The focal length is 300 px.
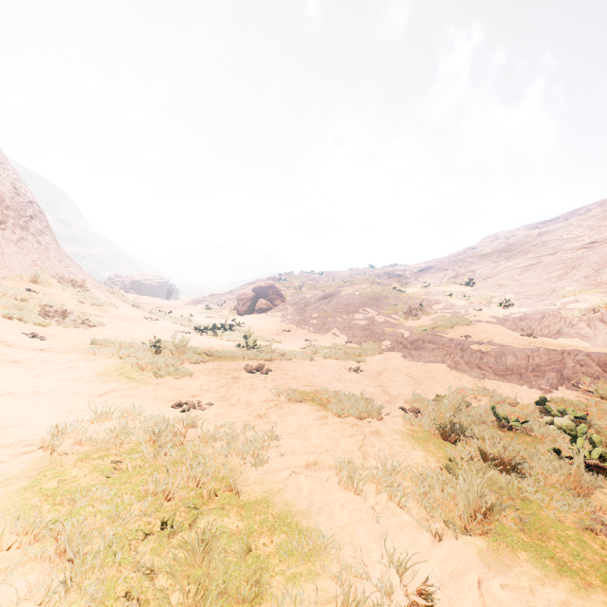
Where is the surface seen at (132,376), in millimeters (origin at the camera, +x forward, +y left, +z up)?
(4695, 2648, -1122)

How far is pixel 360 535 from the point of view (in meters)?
1.94

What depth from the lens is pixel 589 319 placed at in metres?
10.4

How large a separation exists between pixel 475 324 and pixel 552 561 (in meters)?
12.1

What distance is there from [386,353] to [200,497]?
10.8 meters

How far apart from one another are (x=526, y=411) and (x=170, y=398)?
7.10 m

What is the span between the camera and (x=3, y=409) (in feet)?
9.49

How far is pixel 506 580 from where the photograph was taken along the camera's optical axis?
179 cm

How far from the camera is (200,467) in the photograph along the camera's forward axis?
2238 millimetres

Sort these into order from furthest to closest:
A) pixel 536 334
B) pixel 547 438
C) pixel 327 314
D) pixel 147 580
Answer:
pixel 327 314
pixel 536 334
pixel 547 438
pixel 147 580

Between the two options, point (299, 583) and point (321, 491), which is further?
point (321, 491)

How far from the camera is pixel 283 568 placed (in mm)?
1630

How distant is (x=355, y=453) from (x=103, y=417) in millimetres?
2524

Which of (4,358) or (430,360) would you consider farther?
(430,360)

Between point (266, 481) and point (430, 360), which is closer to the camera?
point (266, 481)

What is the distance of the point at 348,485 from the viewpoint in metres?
2.53

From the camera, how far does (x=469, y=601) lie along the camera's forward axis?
1575 mm

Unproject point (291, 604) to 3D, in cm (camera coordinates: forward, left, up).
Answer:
(143, 6, -141)

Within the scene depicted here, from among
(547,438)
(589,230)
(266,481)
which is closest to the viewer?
(266,481)

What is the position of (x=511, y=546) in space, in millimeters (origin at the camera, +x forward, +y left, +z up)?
(2086, -1431, -1672)

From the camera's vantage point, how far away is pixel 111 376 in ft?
14.9

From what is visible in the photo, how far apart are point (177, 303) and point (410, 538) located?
128ft

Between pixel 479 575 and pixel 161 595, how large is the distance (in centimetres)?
178
